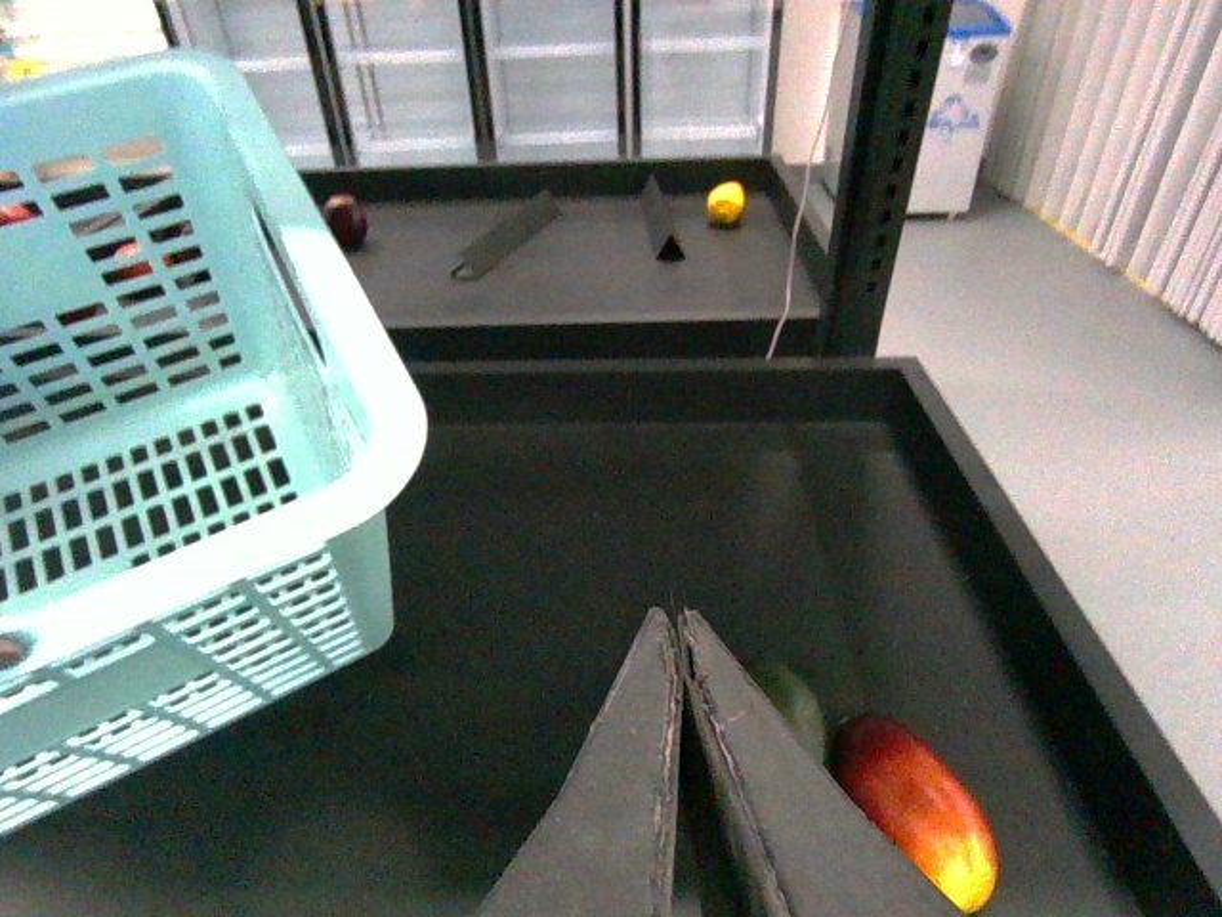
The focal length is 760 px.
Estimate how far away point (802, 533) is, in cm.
71.3
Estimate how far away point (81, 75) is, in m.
0.344
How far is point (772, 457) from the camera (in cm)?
81.2
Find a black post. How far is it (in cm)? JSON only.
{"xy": [883, 172], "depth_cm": 72.8}
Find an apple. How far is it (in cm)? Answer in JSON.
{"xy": [917, 812], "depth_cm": 43.8}
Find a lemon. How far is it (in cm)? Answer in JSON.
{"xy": [726, 201], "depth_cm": 136.3}
